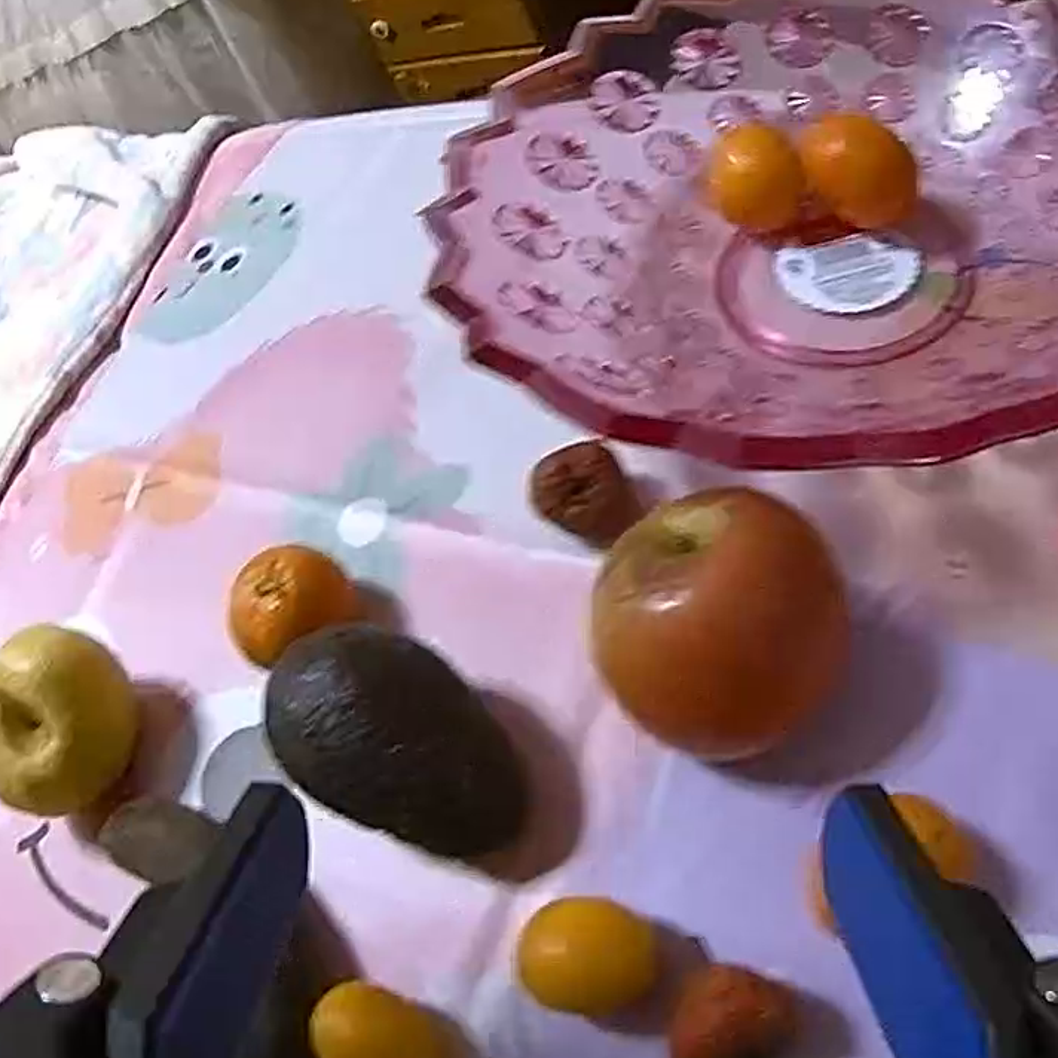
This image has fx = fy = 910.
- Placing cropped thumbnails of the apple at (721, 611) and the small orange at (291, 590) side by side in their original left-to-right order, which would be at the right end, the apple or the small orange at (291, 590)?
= the apple
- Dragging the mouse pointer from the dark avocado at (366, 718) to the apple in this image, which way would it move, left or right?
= right
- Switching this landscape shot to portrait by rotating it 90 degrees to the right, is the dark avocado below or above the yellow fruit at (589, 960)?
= above
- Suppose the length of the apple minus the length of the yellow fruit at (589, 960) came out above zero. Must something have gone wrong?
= no
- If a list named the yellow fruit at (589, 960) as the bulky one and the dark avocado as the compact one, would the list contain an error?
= yes
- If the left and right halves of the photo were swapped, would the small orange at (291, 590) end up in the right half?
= yes
